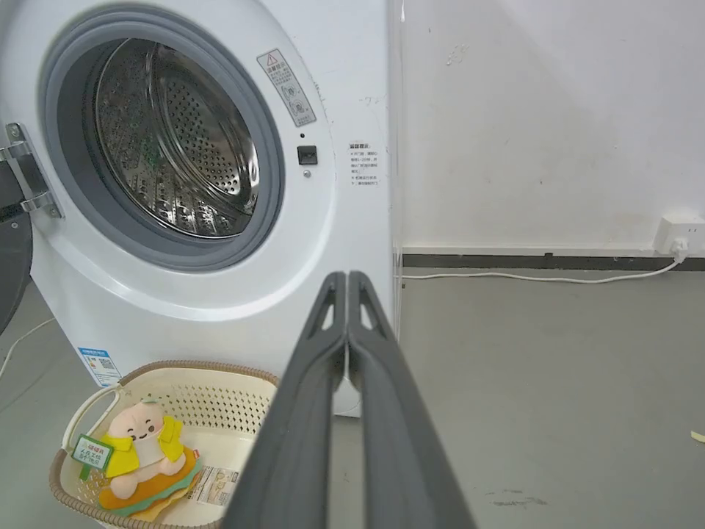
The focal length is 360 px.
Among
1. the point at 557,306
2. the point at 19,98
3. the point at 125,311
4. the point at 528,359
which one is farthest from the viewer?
the point at 557,306

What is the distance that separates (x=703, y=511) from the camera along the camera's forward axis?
490 mm

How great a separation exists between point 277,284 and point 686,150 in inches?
37.20

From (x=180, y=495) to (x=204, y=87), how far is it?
74.3 cm

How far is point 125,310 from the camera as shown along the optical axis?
0.576 m

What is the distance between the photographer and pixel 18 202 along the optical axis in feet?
1.536

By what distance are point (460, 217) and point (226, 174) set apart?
605 mm

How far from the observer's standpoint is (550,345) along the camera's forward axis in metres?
0.779

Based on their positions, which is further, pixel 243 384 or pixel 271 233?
pixel 243 384

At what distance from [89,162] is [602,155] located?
1023mm

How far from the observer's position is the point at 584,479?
547 mm

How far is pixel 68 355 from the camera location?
85.7 centimetres

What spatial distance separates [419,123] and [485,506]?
2.506 ft

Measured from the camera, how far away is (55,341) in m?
0.912

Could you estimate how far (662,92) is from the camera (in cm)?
75.4

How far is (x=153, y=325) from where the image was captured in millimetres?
584

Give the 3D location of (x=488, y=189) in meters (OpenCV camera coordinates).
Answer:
(0.340, -0.188, 0.918)

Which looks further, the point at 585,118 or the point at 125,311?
the point at 585,118

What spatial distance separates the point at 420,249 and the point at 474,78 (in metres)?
0.443

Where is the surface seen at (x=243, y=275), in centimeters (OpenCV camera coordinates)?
(-16.0, 1.5, 52.1)

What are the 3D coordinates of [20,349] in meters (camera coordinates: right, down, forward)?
(-0.881, 0.226, 0.895)

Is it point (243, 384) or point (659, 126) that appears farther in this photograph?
point (659, 126)

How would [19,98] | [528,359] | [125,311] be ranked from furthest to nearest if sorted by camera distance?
[528,359]
[125,311]
[19,98]
